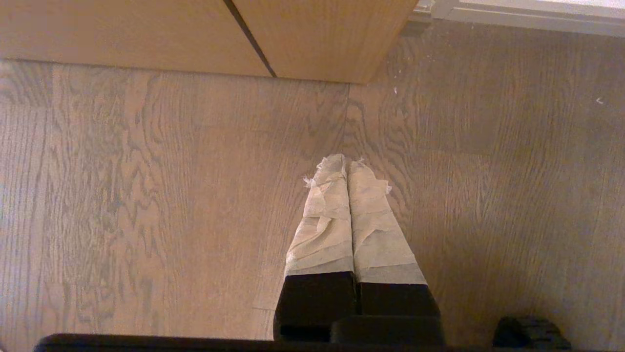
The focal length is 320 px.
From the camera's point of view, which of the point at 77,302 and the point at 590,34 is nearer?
the point at 590,34

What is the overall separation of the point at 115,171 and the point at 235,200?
23.2 centimetres

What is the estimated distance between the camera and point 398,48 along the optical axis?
1.840 feet

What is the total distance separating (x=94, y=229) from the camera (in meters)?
0.60

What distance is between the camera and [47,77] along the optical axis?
576mm

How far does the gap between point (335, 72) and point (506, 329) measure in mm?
541

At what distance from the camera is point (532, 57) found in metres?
0.56

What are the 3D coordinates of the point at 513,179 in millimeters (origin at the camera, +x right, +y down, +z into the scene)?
(364, 1, 574)

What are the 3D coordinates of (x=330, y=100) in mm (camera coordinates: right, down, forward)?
(29, -141, 570)

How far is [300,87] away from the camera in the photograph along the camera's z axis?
0.57 meters

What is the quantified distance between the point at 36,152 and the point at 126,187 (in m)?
0.18

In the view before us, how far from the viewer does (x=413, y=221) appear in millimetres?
584

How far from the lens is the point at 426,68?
563 mm

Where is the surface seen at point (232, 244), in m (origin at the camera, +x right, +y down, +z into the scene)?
(-0.153, 0.123, 0.595)

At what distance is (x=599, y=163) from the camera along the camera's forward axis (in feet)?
1.87

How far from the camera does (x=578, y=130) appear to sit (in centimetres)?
56.5

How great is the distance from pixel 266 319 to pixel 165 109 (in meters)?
0.44

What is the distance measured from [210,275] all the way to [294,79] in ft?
1.30

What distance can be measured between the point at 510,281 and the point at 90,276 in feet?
2.64

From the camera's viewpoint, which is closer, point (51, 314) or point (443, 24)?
point (443, 24)
